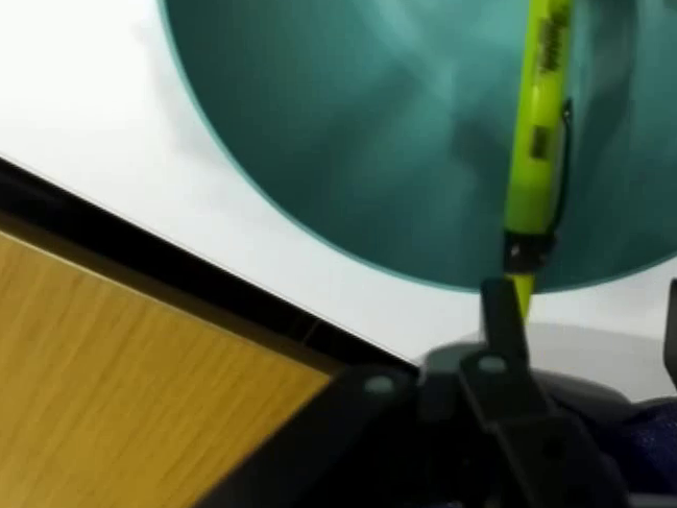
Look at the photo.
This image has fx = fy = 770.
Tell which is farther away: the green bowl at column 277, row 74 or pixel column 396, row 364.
pixel column 396, row 364
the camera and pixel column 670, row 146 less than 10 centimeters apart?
nope
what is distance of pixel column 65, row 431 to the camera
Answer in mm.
434
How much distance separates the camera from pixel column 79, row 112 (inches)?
12.3
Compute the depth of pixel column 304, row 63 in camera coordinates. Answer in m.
0.242
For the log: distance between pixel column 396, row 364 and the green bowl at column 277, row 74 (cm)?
18.6
